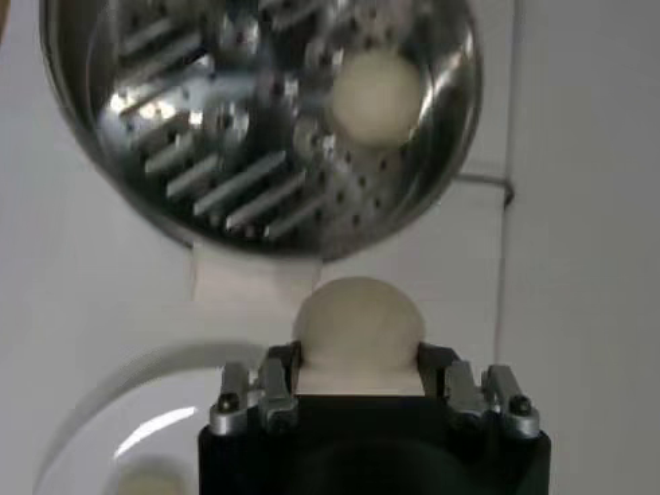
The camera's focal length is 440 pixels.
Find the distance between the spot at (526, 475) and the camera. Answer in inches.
around 5.0 inches
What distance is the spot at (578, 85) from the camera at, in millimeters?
around 631 millimeters
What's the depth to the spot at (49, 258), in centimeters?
around 44.7 centimeters
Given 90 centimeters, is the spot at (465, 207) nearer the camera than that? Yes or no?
yes
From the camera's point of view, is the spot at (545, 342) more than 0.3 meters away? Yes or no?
yes
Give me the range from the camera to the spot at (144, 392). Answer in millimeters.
around 434 millimeters
